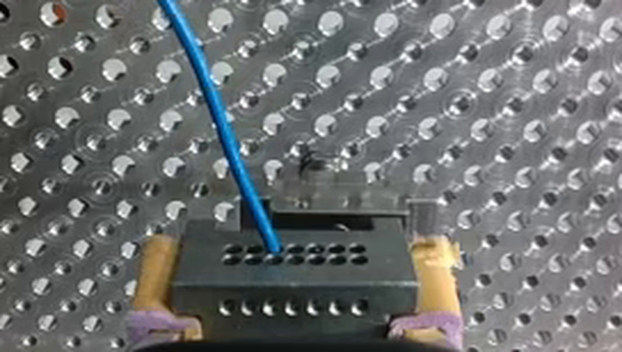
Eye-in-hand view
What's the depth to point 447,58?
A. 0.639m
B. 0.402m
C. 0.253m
C.
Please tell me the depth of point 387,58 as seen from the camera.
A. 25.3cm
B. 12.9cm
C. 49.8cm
A.
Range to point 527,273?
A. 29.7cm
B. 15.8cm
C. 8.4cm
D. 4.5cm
A.
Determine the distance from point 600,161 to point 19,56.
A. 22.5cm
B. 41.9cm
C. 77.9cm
A.
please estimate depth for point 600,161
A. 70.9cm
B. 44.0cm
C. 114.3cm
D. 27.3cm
D.
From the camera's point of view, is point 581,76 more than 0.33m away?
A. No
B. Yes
A.
